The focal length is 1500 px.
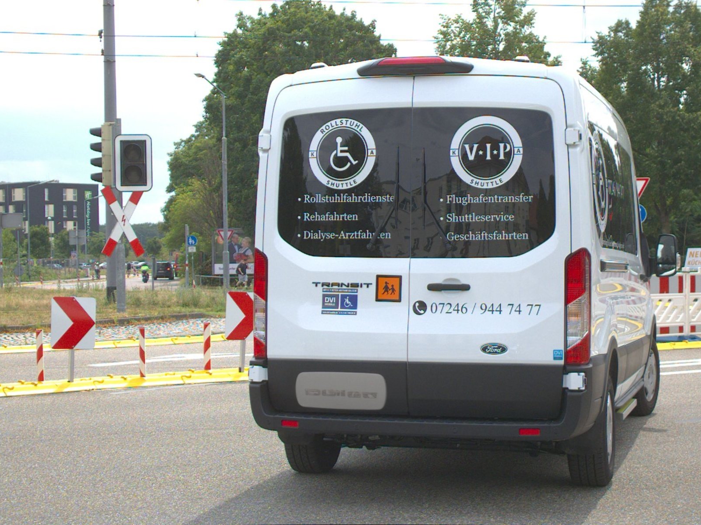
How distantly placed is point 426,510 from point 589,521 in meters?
0.91

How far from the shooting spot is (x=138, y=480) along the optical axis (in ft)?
30.2

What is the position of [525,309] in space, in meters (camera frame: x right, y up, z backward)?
(0.92, -0.25, -7.89)

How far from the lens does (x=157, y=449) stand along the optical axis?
34.5 ft

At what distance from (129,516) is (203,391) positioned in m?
6.79

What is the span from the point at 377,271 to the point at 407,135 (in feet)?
2.46

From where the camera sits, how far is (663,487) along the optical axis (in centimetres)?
910

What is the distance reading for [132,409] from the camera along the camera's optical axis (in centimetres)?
1270

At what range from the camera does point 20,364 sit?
56.5 ft

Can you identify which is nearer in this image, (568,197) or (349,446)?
(568,197)

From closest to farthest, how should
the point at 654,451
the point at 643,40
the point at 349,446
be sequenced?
the point at 349,446 < the point at 654,451 < the point at 643,40

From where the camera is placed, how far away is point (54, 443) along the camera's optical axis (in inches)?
420

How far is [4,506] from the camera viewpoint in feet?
27.3

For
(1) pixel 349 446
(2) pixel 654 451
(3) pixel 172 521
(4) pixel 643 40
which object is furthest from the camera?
(4) pixel 643 40

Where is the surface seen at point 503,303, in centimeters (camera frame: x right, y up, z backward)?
(81, -21, -792)

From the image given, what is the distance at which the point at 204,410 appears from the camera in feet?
42.1

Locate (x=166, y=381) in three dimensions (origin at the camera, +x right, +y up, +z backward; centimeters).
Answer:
(-184, -118, -1505)

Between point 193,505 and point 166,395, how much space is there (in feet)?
18.5

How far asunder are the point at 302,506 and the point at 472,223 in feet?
6.06

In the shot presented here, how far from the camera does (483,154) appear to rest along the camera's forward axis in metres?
7.97

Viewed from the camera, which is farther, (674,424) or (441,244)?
(674,424)

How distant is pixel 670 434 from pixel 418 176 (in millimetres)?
4358

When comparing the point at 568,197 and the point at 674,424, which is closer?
the point at 568,197
